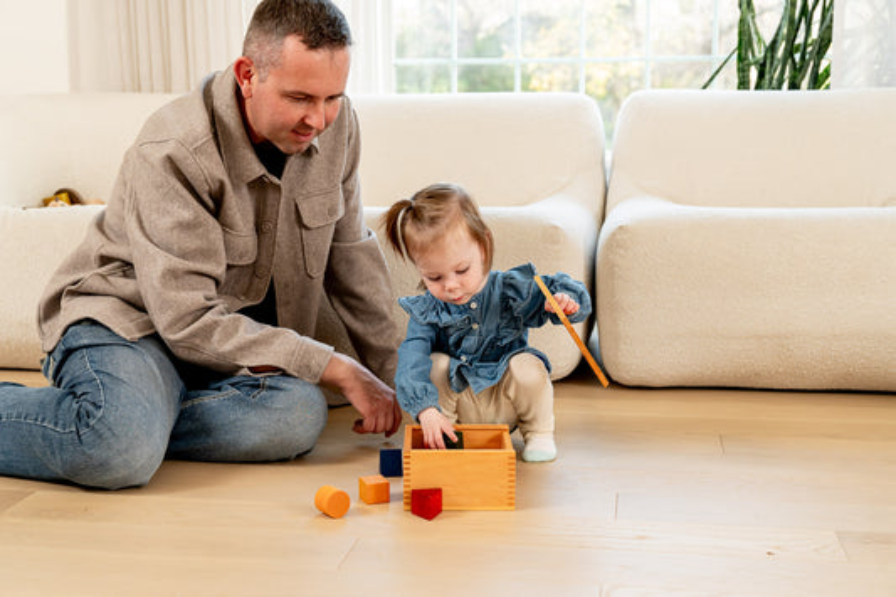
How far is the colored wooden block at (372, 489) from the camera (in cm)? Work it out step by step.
Opposite edges: (358, 489), (390, 489)
True span ≈ 4.7 cm
Span in pixels = 390 − 358 = 32 px
Focal length ≈ 990 px
Depth = focal length × true span ÷ span in pixels = 990 × 4.7 ÷ 32 = 145.4 cm
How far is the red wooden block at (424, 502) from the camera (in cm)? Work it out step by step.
Opposite edges: (428, 488), (428, 520)
True span ≈ 4.6 cm
Span in pixels = 520 − 488 = 32 px
Depth = focal length × true span ÷ span in pixels = 990 × 4.6 ÷ 32 = 142.3 cm
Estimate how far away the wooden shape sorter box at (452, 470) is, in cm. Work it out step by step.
Opposite edges: (402, 468), (516, 468)
True span ≈ 16.4 cm
Span in pixels = 516 − 402 = 114 px
Depth = focal length × true span ÷ span in pixels = 990 × 16.4 ÷ 114 = 142.4 cm
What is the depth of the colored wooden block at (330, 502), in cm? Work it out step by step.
Opposite edges: (314, 502), (350, 502)
True span ≈ 5.1 cm
Span in pixels = 350 − 314 = 36 px
Depth = focal length × true span ÷ span in pixels = 990 × 5.1 ÷ 36 = 140.2 cm
